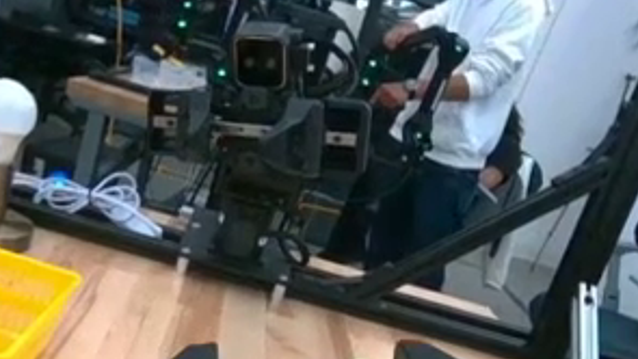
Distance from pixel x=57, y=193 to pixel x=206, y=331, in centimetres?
Roughly 30 cm.
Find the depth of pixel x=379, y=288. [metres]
It's about 0.78 m away.
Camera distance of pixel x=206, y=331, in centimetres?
61 cm, roughly.
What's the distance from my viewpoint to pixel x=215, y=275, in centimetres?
Roughly 75 cm.
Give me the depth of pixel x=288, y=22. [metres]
The depth is 0.64 m.
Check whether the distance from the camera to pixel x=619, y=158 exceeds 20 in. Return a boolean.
True
